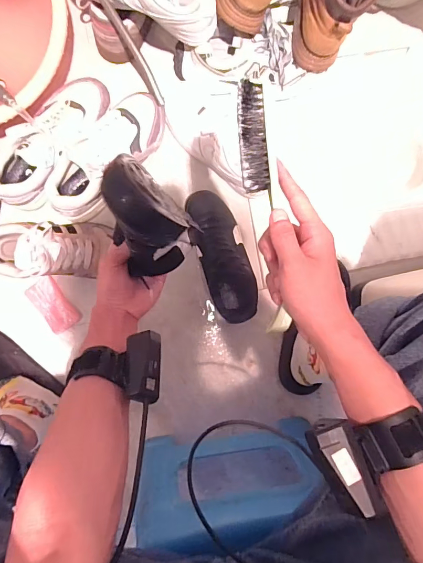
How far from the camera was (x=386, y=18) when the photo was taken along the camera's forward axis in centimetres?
80.2

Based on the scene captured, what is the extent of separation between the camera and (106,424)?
1.177 ft

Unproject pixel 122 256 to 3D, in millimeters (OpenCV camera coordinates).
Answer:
(-106, -31, 456)

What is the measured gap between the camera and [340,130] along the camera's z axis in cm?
99.1

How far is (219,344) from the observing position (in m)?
0.759

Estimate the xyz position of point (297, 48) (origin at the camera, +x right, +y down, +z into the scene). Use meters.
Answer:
(0.165, -0.447, 0.715)

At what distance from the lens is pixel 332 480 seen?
11.65 inches

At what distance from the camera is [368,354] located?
0.302m

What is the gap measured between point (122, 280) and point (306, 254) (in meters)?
0.232

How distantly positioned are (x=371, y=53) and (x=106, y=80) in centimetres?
59.5

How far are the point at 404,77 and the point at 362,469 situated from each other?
93.3 centimetres

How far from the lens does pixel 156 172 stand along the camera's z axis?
2.450ft

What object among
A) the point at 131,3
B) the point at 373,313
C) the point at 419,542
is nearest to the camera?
the point at 419,542

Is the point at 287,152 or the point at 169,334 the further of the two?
the point at 287,152

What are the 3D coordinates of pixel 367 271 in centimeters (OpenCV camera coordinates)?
(32.8, -2.2, 79.1)

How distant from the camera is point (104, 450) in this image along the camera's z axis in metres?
0.344

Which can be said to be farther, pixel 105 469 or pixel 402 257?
pixel 402 257

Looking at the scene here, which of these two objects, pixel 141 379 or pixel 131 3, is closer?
pixel 141 379

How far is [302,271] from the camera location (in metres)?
0.312

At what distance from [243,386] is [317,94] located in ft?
2.408

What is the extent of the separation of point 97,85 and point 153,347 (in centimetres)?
52.7

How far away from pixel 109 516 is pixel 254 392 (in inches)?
18.98

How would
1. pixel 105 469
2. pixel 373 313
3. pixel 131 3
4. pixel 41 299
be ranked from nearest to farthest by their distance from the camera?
pixel 105 469, pixel 373 313, pixel 131 3, pixel 41 299
